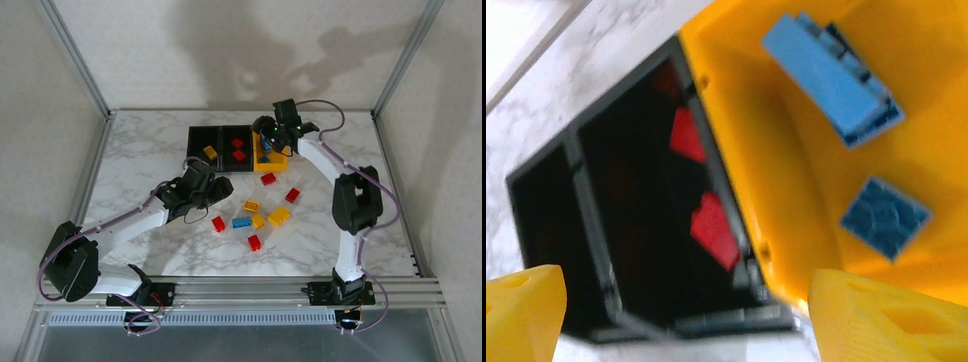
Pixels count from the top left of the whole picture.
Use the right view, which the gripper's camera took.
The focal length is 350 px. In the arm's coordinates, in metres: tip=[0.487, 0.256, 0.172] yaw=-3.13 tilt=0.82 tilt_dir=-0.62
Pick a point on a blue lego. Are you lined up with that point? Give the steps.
Blue lego: at (829, 79)
Where the gripper would land if it went straight down: (845, 218)
Offset right in the image ~ 0.004 m
Offset up in the image ~ 0.069 m
Image right, in the arm's axes = (cos(yaw), sin(yaw)) = (cos(-3.13), sin(-3.13)) = (-1.000, -0.012)
Image up, in the arm's axes = (-sin(yaw), cos(yaw)) = (0.012, -1.000)
Move = offset right * image right + offset up * image up = 0.004 * (-1.000, -0.012) + 0.069 * (0.012, -1.000) = (-0.003, -0.069) m
Goal = tip + move = (0.487, 0.256) + (-0.003, -0.069) = (0.484, 0.187) m
Distance to move = sqrt((-0.003)**2 + (-0.069)**2) = 0.069 m
Lined up (within 0.02 m)? 0.069 >= 0.02, so no
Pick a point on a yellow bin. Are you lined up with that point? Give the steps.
Yellow bin: at (757, 156)
Where the gripper would land if it went straight down: (845, 218)
Offset right in the image ~ -0.030 m
Offset up in the image ~ 0.033 m
Image right, in the arm's axes = (cos(yaw), sin(yaw)) = (cos(-3.13), sin(-3.13)) = (-1.000, -0.012)
Image up, in the arm's axes = (-sin(yaw), cos(yaw)) = (0.012, -1.000)
Move = offset right * image right + offset up * image up = -0.030 * (-1.000, -0.012) + 0.033 * (0.012, -1.000) = (0.030, -0.033) m
Goal = tip + move = (0.487, 0.256) + (0.030, -0.033) = (0.517, 0.223) m
Distance to move = sqrt(0.030**2 + (-0.033)**2) = 0.045 m
Lined up (within 0.02 m)? 0.045 >= 0.02, so no
